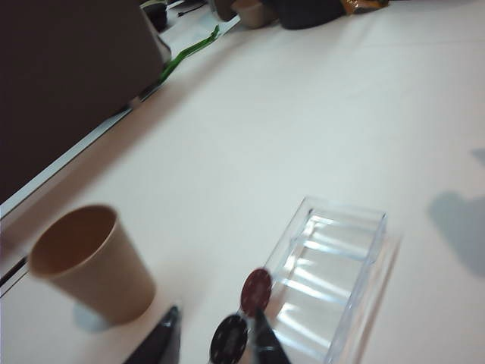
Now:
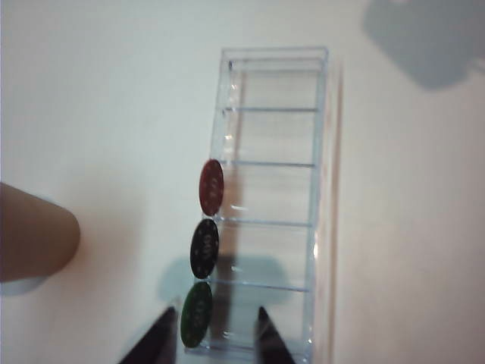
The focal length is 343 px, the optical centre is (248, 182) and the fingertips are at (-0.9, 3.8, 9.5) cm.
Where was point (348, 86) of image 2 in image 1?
[401, 251]
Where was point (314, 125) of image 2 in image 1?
[360, 273]
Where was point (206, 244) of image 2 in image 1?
[231, 340]
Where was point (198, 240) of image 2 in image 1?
[225, 327]
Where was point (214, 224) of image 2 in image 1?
[245, 327]
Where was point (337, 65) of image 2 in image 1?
[397, 236]
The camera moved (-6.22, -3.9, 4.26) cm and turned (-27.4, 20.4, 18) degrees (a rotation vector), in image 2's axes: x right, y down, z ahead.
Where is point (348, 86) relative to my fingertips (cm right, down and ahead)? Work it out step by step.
In image 1: (401, 251)
Lens distortion: small
Corrected for the turn = (401, 251) rotated by (27.4, -20.4, -18) degrees = (260, 55)
Parallax in x = 260 - 348 = -88 px
Pixels from centre = 260 - 248 = 12 px
Depth = (focal length * move right - pixels from centre * move ahead) / parallax = (343 * (-6.22) - 12 * 4.26) / (-88) = (-2133.46 - 51.12) / (-88) = -2184.58 / (-88) = 24.8 cm
Right of the camera = (x - centre x) * depth / focal length = (348 - 248) * 24.8 / 343 = 7.2 cm
Down from the camera = (y - centre y) * depth / focal length = (86 - 182) * 24.8 / 343 = -6.9 cm
From the fingertips = (right, down, depth) - fingertips = (7.2, -6.9, 24.8) - (-0.9, 3.8, 9.5) = (8.1, -10.7, 15.3) cm
If I closed now, would that point be between the fingertips? no
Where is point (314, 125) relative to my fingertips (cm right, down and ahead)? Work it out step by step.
In image 1: (360, 273)
Lens distortion: small
Corrected for the turn = (360, 273) rotated by (27.4, -20.4, -18) degrees = (230, 88)
Parallax in x = 230 - 314 = -84 px
Pixels from centre = 230 - 248 = -18 px
Depth = (focal length * move right - pixels from centre * move ahead) / parallax = (343 * (-6.22) - (-18) * 4.26) / (-84) = (-2133.46 - (-76.68)) / (-84) = -2056.78 / (-84) = 24.5 cm
Right of the camera = (x - centre x) * depth / focal length = (314 - 248) * 24.5 / 343 = 4.7 cm
Down from the camera = (y - centre y) * depth / focal length = (125 - 182) * 24.5 / 343 = -4.1 cm
From the fingertips = (right, down, depth) - fingertips = (4.7, -4.1, 24.5) - (-0.9, 3.8, 9.5) = (5.6, -7.9, 15.0) cm
If I closed now, would that point be between the fingertips? no
